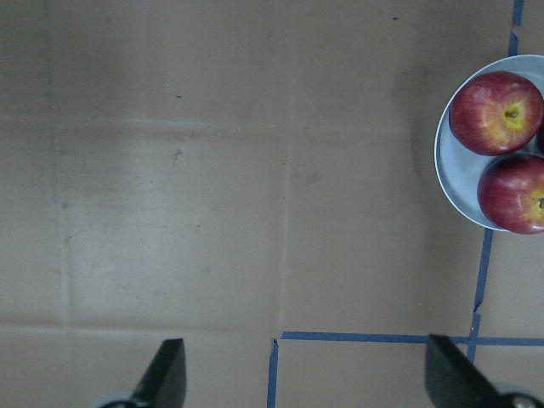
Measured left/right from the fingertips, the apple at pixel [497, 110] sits 7.5 inches right.
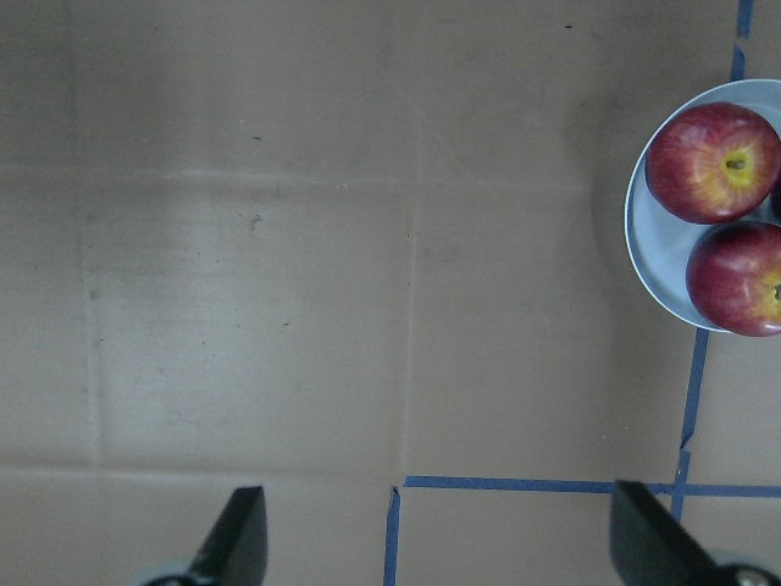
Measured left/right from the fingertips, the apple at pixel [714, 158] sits 7.5 inches right.
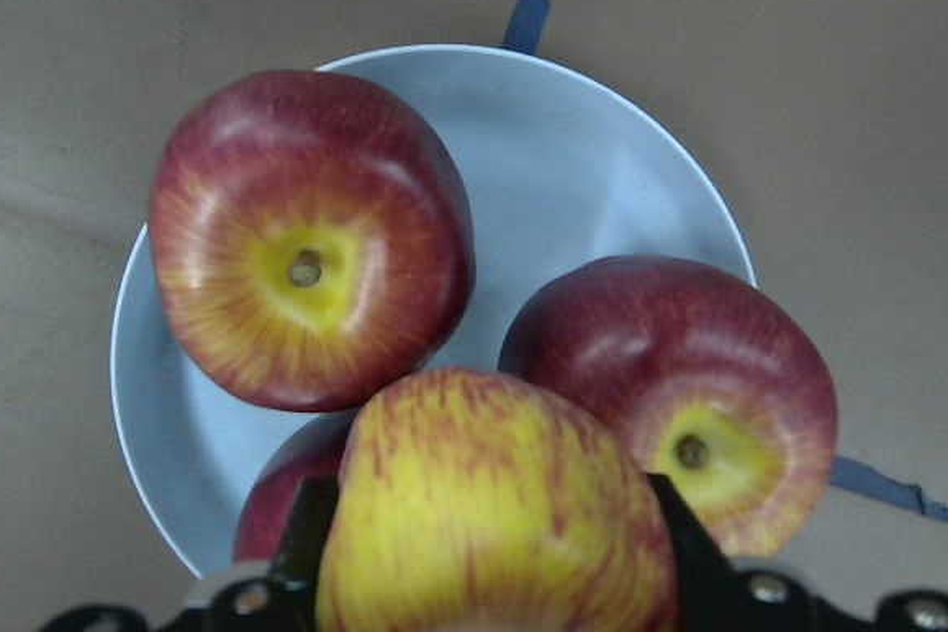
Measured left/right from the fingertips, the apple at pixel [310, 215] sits 1.4 inches left.
